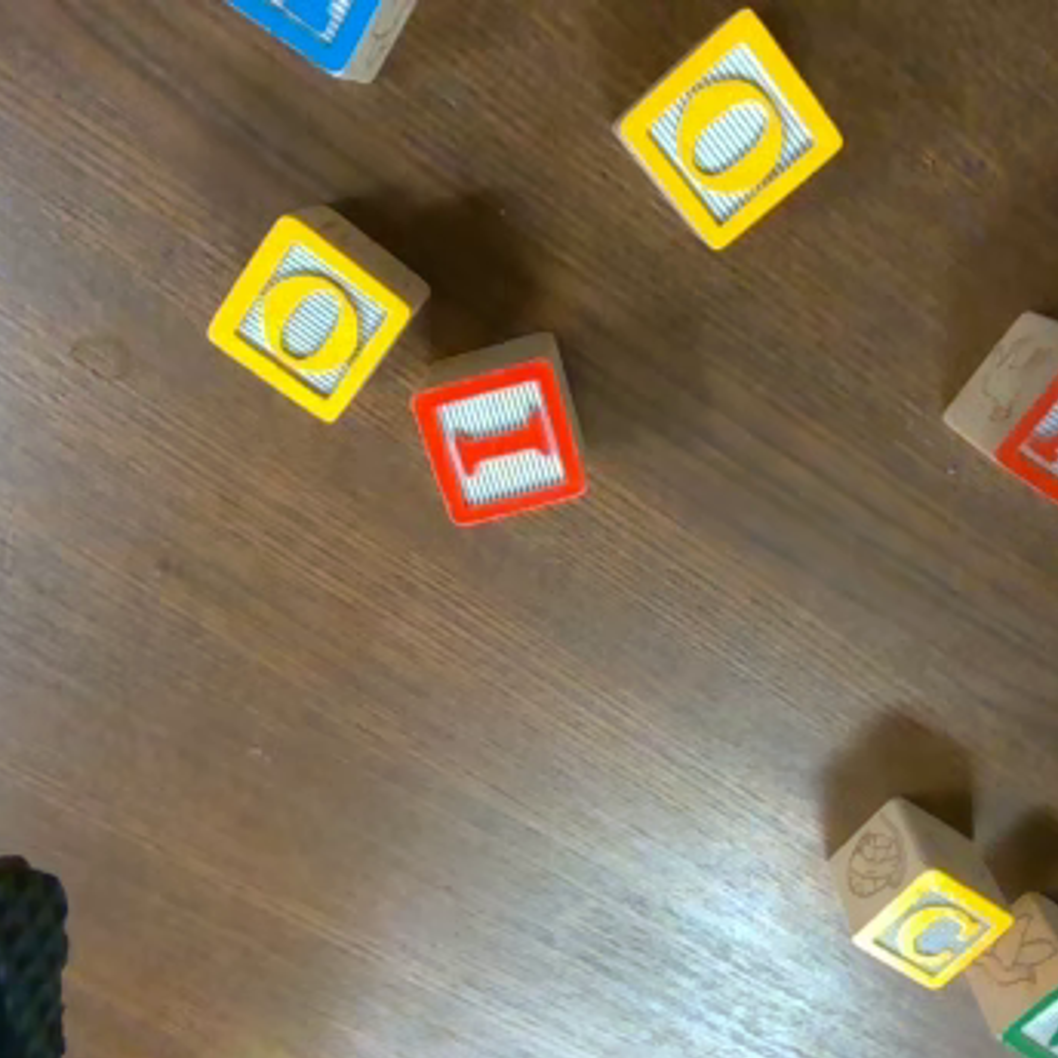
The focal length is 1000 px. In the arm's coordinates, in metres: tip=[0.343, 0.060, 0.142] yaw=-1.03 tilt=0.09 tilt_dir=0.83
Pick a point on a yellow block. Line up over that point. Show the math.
Yellow block: pixel (302, 281)
Where the gripper would land: (567, 506)
Error right in the picture ~ -0.052 m
Error up in the picture ~ 0.046 m
Picture right, in the arm's axes = (cos(yaw), sin(yaw)) = (cos(-1.03), sin(-1.03)) = (0.515, -0.857)
Picture up, in the arm's axes = (-sin(yaw), cos(yaw)) = (0.857, 0.515)
Move = error right * picture right + error up * picture up = -0.052 * (0.515, -0.857) + 0.046 * (0.857, 0.515) = (0.013, 0.068) m
Target = tip + move = (0.343, 0.060) + (0.013, 0.068) = (0.356, 0.128) m
Distance to move = sqrt(0.013**2 + 0.068**2) = 0.069 m
Lined up before the move (within 0.02 m)? 0.069 >= 0.02, so no
